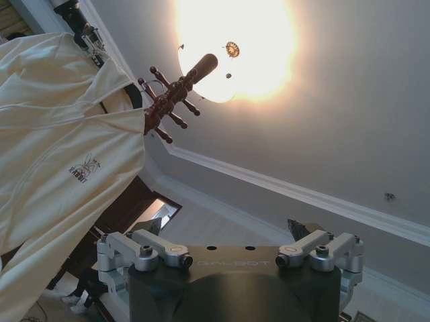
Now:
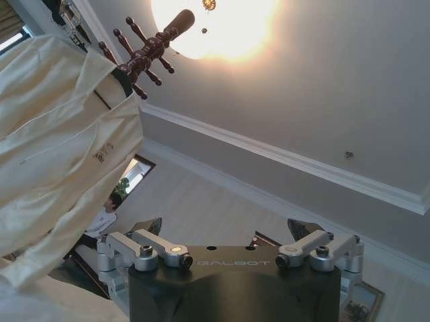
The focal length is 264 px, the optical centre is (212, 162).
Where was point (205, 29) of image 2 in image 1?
[229, 75]
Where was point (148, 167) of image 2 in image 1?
[175, 209]
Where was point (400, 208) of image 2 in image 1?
out of view
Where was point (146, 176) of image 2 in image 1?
[172, 218]
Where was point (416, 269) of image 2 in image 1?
out of view
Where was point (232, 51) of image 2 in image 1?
[256, 93]
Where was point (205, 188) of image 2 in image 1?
[233, 232]
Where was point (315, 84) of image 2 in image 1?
[345, 122]
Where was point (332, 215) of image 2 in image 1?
[376, 265]
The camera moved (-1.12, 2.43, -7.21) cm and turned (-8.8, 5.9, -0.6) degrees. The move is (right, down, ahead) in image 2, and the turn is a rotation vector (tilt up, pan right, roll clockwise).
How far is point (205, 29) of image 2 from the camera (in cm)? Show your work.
Match in image 1: (229, 75)
Lens distortion: small
With the camera's turn undone = (229, 75) rotated by (8.8, -5.9, 0.6) degrees = (203, 27)
Disparity in x = 203 - 205 = -2 px, too small to triangulate
Depth by eye ≈ 180.0 cm
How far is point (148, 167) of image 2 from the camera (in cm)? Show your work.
Match in image 1: (175, 209)
Lens distortion: small
With the camera's turn undone = (175, 209) rotated by (8.8, -5.9, 0.6) degrees = (147, 168)
Disparity in x = 147 - 148 = -1 px, too small to triangulate
Depth by eye ≈ 490.3 cm
